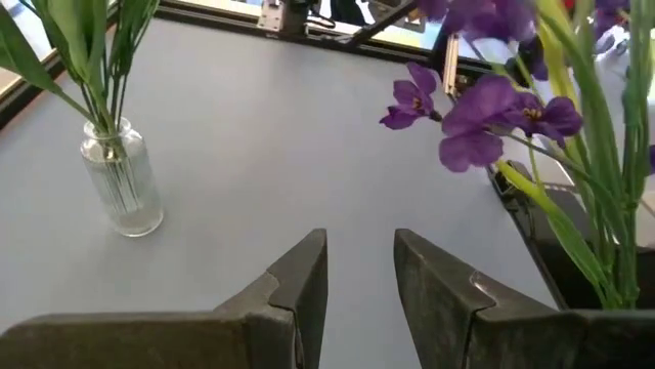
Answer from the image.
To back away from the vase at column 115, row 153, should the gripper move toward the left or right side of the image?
right
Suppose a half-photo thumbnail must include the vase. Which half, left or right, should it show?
left
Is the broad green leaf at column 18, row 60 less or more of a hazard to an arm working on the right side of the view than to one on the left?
less
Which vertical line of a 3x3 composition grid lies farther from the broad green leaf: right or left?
right
